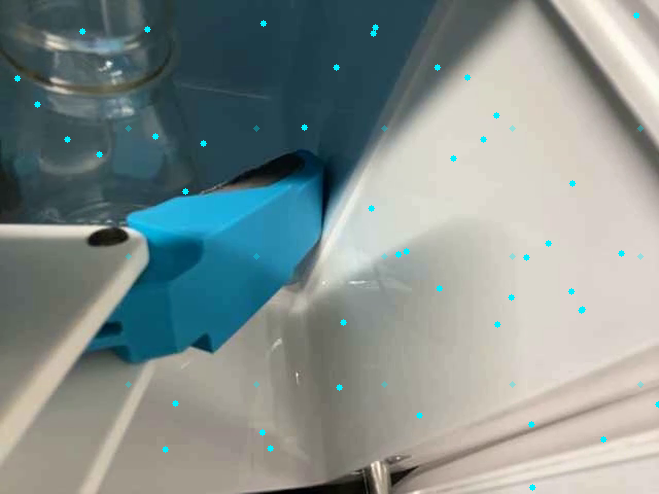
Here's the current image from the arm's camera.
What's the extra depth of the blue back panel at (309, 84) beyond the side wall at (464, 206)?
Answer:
11.6 cm
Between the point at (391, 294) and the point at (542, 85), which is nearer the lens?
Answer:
The point at (542, 85)
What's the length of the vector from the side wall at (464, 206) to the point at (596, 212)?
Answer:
3.2 cm
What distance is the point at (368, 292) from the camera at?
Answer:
14.0 cm
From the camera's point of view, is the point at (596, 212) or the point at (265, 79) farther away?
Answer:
The point at (265, 79)
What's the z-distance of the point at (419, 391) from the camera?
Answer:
10.9 cm
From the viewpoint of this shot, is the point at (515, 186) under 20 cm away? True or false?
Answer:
True
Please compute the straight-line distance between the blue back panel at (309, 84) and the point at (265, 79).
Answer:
6.1 cm
